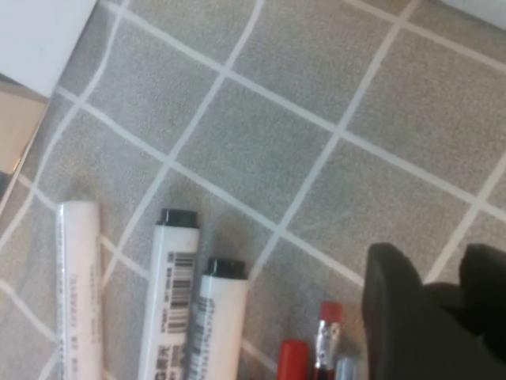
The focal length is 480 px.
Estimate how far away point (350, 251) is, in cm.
15.5
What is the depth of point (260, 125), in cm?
16.8
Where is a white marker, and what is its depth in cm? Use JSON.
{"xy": [176, 233], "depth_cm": 15.8}
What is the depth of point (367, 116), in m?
0.157
